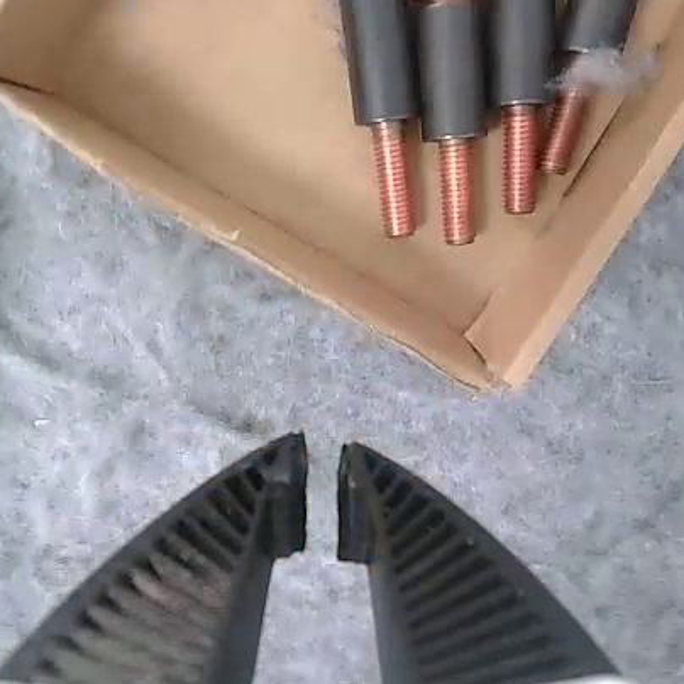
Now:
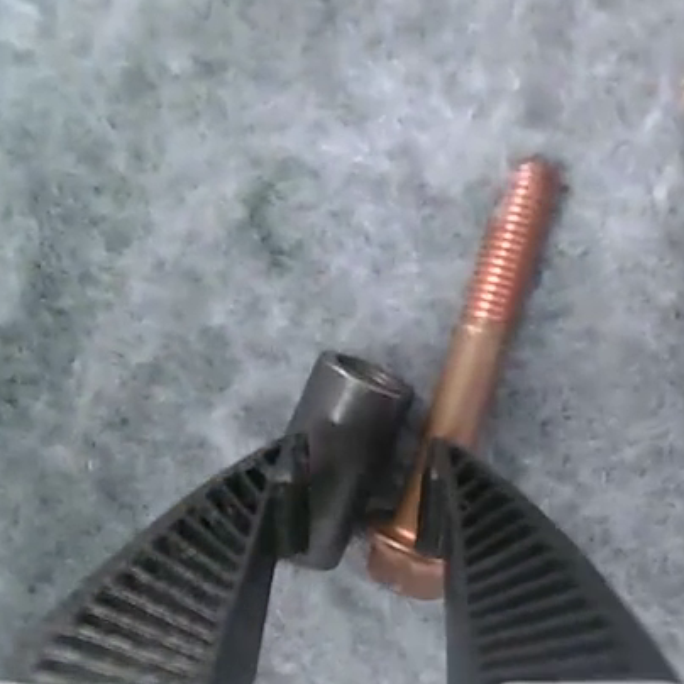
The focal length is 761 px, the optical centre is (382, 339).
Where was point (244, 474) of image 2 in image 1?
on the gripper
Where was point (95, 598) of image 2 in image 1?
on the gripper
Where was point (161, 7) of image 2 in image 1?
out of view
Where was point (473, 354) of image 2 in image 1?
out of view
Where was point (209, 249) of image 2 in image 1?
out of view
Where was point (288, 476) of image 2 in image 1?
on the gripper
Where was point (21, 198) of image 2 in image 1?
out of view
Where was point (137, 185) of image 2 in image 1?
out of view
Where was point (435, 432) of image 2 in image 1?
out of view
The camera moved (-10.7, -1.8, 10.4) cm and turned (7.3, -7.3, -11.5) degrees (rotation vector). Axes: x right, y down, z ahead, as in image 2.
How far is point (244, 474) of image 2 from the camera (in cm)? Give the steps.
Match in image 1: it moves with the camera, so can't triangulate
Estimated depth ≈ 11.5 cm
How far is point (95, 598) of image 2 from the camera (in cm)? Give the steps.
Match in image 1: it moves with the camera, so can't triangulate
Estimated depth ≈ 9.1 cm
